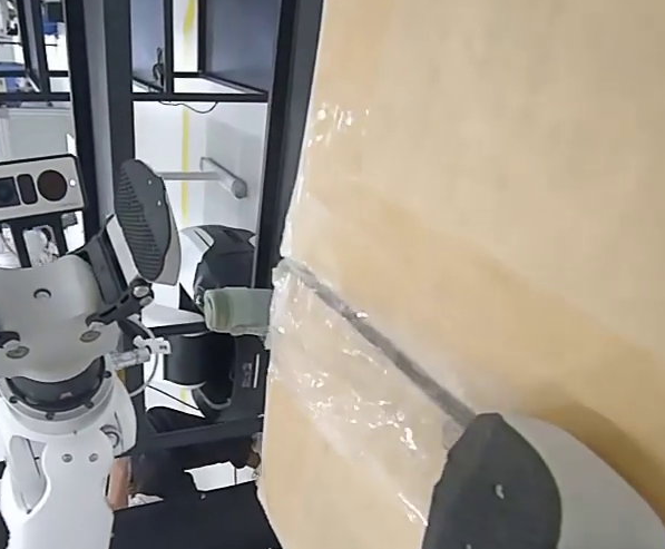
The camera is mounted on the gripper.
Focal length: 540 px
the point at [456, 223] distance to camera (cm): 11.9
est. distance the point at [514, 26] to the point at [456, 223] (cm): 3.6
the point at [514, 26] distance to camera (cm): 10.4
